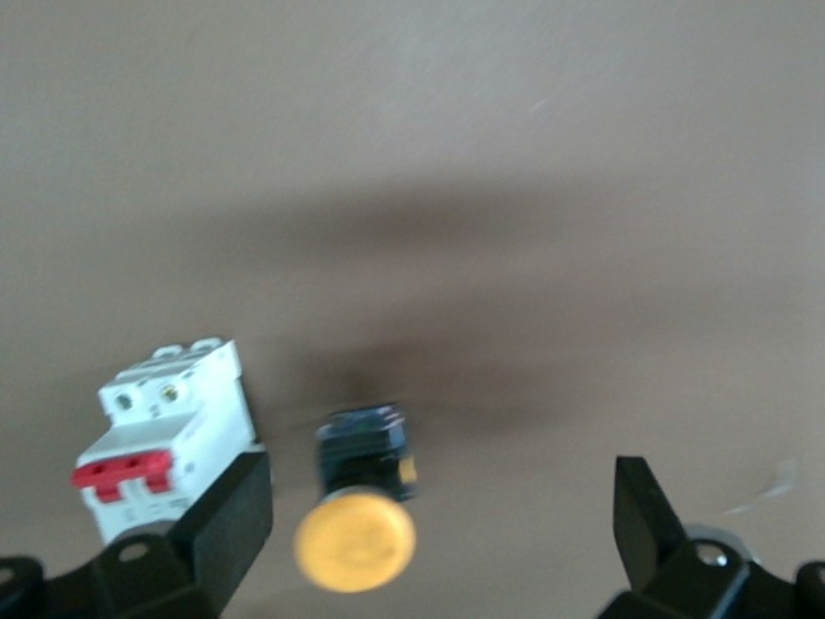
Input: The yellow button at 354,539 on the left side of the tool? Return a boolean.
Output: true
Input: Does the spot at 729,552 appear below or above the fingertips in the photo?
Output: below
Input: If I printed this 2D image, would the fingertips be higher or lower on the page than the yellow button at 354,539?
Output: higher
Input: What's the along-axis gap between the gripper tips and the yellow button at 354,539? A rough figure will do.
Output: 3 centimetres
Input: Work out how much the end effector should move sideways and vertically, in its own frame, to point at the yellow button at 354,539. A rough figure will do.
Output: left 4 centimetres / down 4 centimetres
